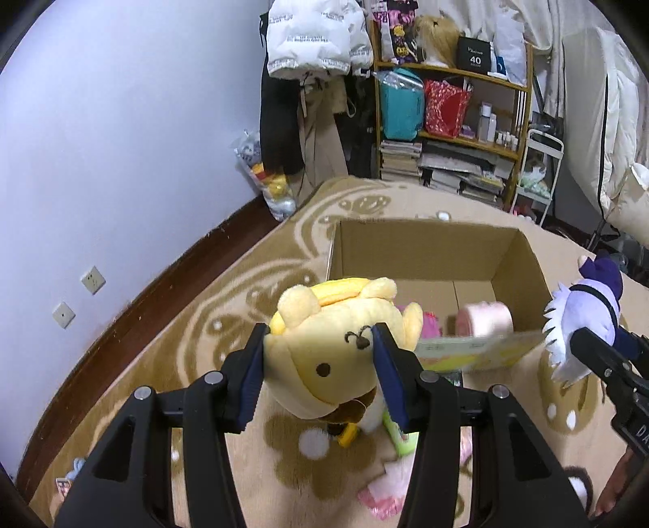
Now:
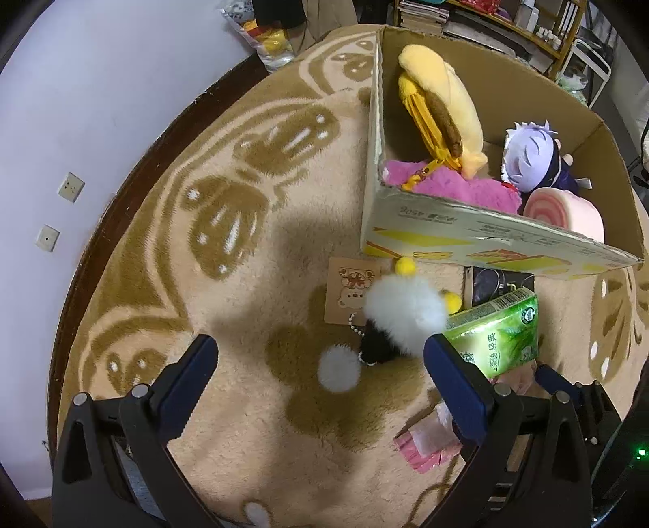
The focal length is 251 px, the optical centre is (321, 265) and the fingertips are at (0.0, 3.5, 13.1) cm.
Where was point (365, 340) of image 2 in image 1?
[330, 424]
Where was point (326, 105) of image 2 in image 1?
[311, 267]
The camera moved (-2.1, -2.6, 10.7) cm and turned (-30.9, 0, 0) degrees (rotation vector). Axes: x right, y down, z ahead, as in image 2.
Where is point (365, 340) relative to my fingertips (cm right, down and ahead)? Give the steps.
Same point in image 1: (330, 424)
Lens distortion: too large to triangulate
Estimated depth ≈ 15.7 cm
Right of the camera ≈ 2.9 cm
Down from the camera ≈ 4.9 cm
From the fingertips = (right, down, depth) − fingertips = (2.9, 4.9, 15.7) − (0.0, 3.5, 13.1) = (2.9, 1.4, 2.6) cm
If I closed now, would that point be between the fingertips? no
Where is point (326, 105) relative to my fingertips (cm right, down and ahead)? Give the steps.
Same point in image 1: (311, 267)
Lens distortion: large, but it has little effect on this depth
Corrected for the turn = (311, 267) rotated by (30.9, 0, 0) degrees = (309, 117)
Shift in x = 309 − 326 = -17 px
Pixels from centre = 309 − 321 = -12 px
Depth = (focal length × move right − pixels from centre × move ahead) ÷ shift = (251 × (-2.1) − (-12) × 10.7) ÷ (-17) = (-527.1 − (-128.4)) ÷ (-17) = -398.7 ÷ (-17) = 23.5 cm
Right of the camera ≈ 0.6 cm
Down from the camera ≈ -17.5 cm
From the fingertips = (right, down, depth) − fingertips = (0.6, -17.5, 23.5) − (0.0, 3.5, 13.1) = (0.6, -21.0, 10.4) cm
If I closed now, would that point be between the fingertips? no
